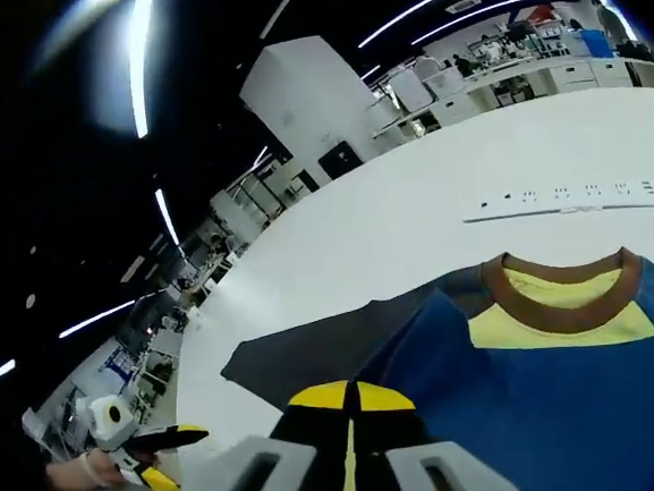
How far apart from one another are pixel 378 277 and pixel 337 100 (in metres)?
2.714

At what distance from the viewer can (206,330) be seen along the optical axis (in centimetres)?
73.7

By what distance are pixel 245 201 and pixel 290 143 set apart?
10.222ft

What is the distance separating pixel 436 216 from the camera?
1.025 feet

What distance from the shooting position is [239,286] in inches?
34.10

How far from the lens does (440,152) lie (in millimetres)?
521

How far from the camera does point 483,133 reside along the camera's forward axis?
17.41 inches

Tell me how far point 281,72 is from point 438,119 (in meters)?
1.807

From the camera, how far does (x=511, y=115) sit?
0.420 metres

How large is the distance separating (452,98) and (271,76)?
2033 mm

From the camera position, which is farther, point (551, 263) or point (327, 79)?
point (327, 79)

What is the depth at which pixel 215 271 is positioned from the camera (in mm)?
4363

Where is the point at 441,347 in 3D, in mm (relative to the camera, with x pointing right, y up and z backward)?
(75, -67, -135)

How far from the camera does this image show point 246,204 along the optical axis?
18.434 ft

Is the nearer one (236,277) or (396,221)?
(396,221)

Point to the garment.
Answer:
[561, 378]

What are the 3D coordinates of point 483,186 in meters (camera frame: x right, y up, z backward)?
(0.221, 0.091, -0.283)

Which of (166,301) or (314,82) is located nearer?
(314,82)
